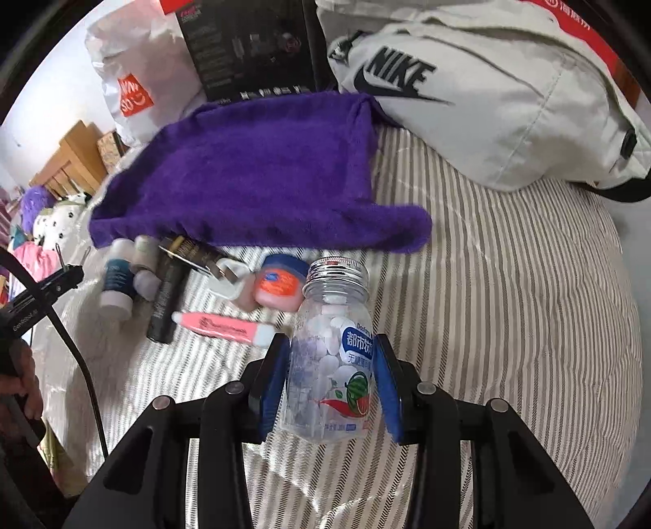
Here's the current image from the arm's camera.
Question: Which of these is closer to the viewer: point (261, 421) or point (120, 269)?
Answer: point (261, 421)

Question: Which of these is closer to the viewer: point (336, 476) or point (466, 314)?
Answer: point (336, 476)

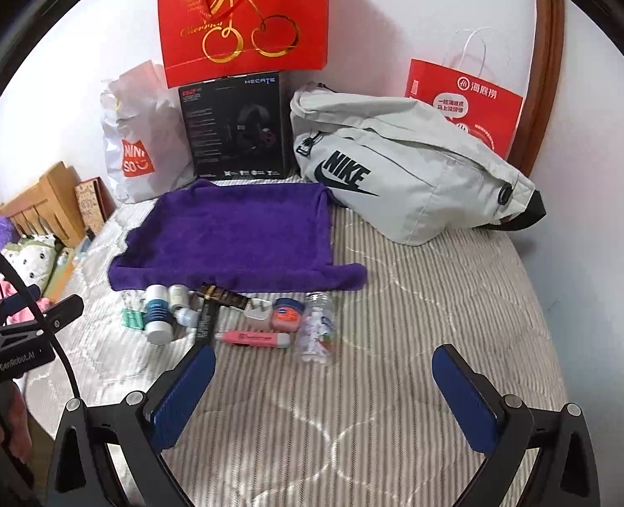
Question: Which of these is closer to the viewer: point (281, 489) or point (529, 200)?
Answer: point (281, 489)

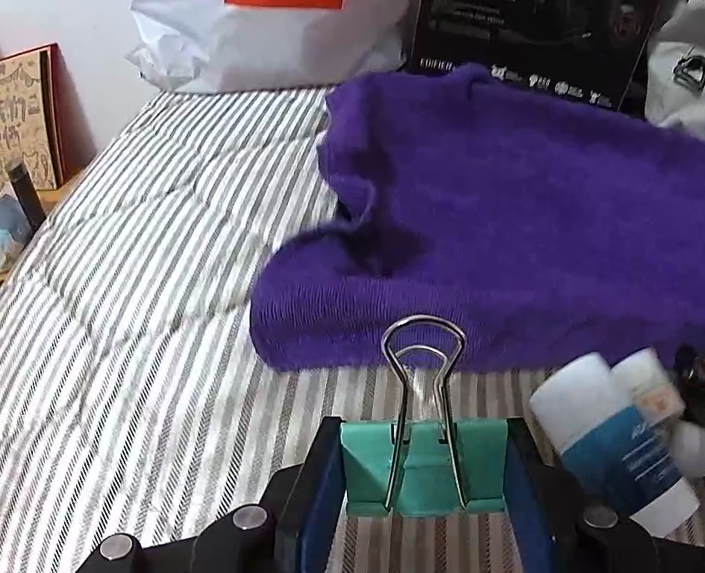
Question: Which of these is closer to the viewer: point (212, 192) or point (421, 374)?
Answer: point (421, 374)

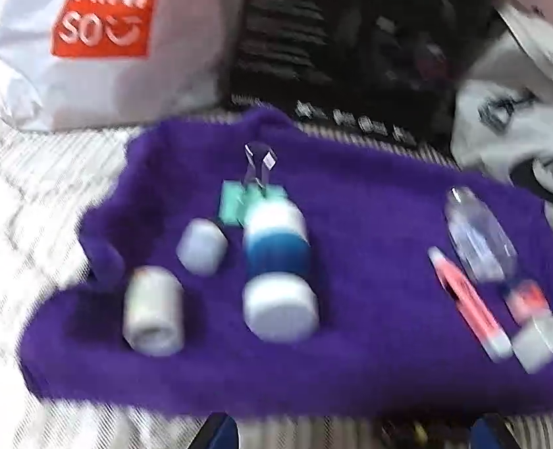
Question: Which of these is closer to the viewer: point (86, 297) or point (394, 170)?
Answer: point (86, 297)

